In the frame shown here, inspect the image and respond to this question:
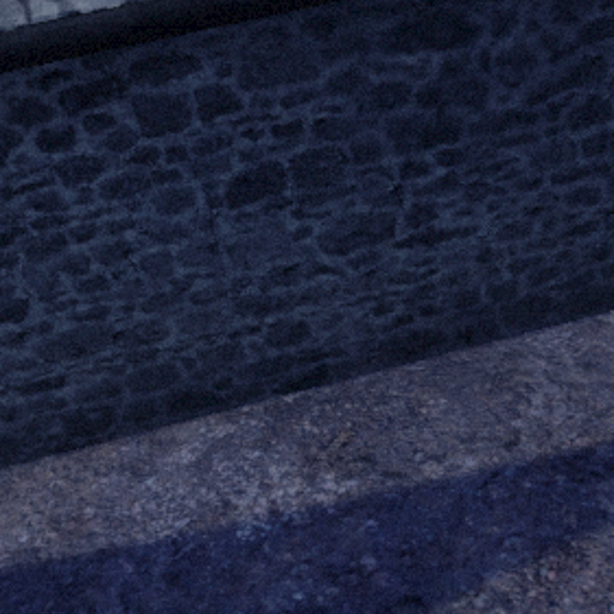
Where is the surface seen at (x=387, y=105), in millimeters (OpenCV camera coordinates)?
(567, -1295, 4739)

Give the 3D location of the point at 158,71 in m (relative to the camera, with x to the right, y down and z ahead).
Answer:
(-0.84, -1.38, 4.53)

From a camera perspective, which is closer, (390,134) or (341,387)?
(390,134)

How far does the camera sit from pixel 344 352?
18.4ft

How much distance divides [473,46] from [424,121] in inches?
21.3

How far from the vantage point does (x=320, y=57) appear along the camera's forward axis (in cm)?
457

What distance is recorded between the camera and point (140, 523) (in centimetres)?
485

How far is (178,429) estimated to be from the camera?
569cm

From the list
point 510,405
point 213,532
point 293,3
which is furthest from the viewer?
point 510,405

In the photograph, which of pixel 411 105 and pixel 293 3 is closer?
pixel 293 3

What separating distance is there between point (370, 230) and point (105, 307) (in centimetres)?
196

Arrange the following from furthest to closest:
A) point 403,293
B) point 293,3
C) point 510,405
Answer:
point 403,293 > point 510,405 > point 293,3

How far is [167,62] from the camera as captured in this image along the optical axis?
4.52m

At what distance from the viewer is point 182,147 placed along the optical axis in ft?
15.6

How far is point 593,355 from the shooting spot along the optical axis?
206 inches

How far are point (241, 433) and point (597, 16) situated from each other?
384cm

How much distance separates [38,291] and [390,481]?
274 cm

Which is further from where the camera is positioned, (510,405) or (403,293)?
(403,293)

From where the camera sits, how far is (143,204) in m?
4.91

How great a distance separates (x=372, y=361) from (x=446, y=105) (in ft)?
6.71

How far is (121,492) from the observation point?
518 cm

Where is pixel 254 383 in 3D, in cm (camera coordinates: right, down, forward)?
(-38, 64, 566)

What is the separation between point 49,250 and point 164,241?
0.74 m
